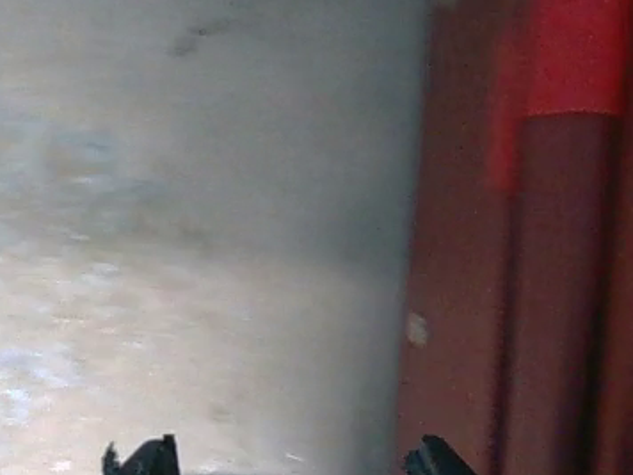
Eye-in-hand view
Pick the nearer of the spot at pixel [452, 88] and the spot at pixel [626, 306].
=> spot at pixel [626, 306]
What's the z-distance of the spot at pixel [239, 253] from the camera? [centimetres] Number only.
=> 24.5
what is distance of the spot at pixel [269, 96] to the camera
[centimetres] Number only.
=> 24.5
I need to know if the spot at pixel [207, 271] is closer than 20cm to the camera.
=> No
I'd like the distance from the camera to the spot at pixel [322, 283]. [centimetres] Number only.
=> 25.0
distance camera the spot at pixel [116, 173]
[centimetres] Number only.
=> 23.8
